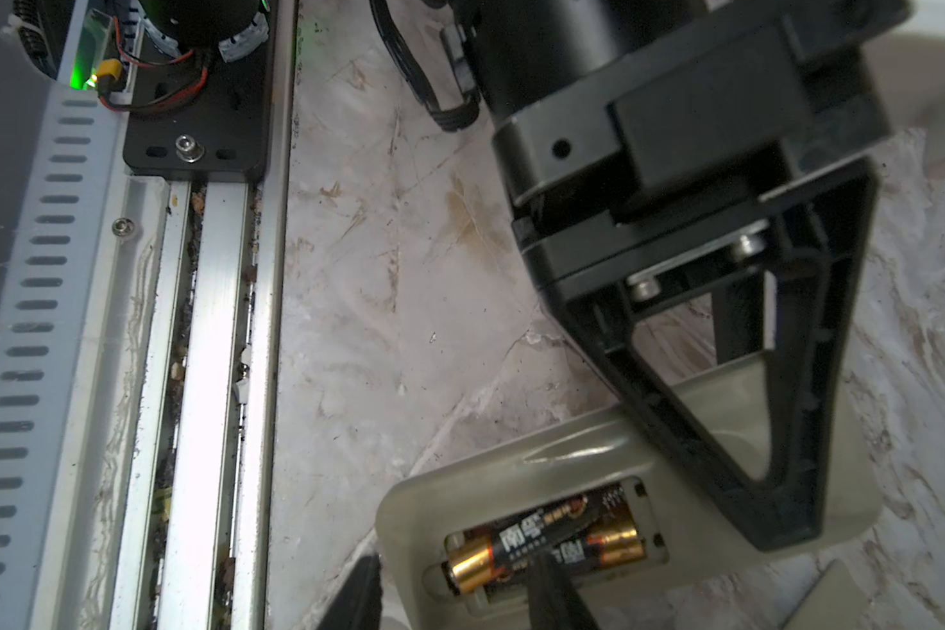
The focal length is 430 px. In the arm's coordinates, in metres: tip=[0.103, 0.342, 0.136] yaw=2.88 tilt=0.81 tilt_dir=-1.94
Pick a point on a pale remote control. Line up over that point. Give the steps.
Pale remote control: at (551, 458)
Where the gripper would land: (439, 557)
Offset right in the picture ~ 0.029 m
Offset up in the picture ~ 0.023 m
Picture right, in the arm's axes = (cos(yaw), sin(yaw)) = (cos(2.88), sin(2.88)) = (-0.966, 0.259)
Picture up, in the arm's axes = (-sin(yaw), cos(yaw)) = (-0.259, -0.966)
Move = offset right * picture right + offset up * picture up = 0.029 * (-0.966, 0.259) + 0.023 * (-0.259, -0.966) = (-0.034, -0.015) m
Target = tip + move = (0.103, 0.342) + (-0.034, -0.015) = (0.069, 0.327) m
Length of the move = sqrt((-0.034)**2 + (-0.015)**2) = 0.037 m
Already lined up (within 0.02 m)? 0.037 >= 0.02, so no
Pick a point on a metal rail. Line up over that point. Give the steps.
Metal rail: at (204, 349)
Where the gripper would land: (439, 557)
Offset right in the picture ~ -0.110 m
Offset up in the picture ~ 0.079 m
Picture right, in the arm's axes = (cos(yaw), sin(yaw)) = (cos(2.88), sin(2.88)) = (-0.966, 0.259)
Picture up, in the arm's axes = (-sin(yaw), cos(yaw)) = (-0.259, -0.966)
Move = offset right * picture right + offset up * picture up = -0.110 * (-0.966, 0.259) + 0.079 * (-0.259, -0.966) = (0.086, -0.105) m
Target = tip + move = (0.103, 0.342) + (0.086, -0.105) = (0.189, 0.237) m
Length of the move = sqrt(0.086**2 + (-0.105)**2) = 0.136 m
Already lined up (within 0.02 m)? 0.136 >= 0.02, so no
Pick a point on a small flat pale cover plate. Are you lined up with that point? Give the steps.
Small flat pale cover plate: at (827, 605)
Where the gripper would land: (439, 557)
Offset right in the picture ~ 0.208 m
Offset up in the picture ~ -0.037 m
Picture right, in the arm's axes = (cos(yaw), sin(yaw)) = (cos(2.88), sin(2.88)) = (-0.966, 0.259)
Picture up, in the arm's axes = (-sin(yaw), cos(yaw)) = (-0.259, -0.966)
Move = offset right * picture right + offset up * picture up = 0.208 * (-0.966, 0.259) + (-0.037) * (-0.259, -0.966) = (-0.191, 0.090) m
Target = tip + move = (0.103, 0.342) + (-0.191, 0.090) = (-0.088, 0.432) m
Length of the move = sqrt((-0.191)**2 + 0.090**2) = 0.211 m
Lined up (within 0.02 m)? 0.211 >= 0.02, so no
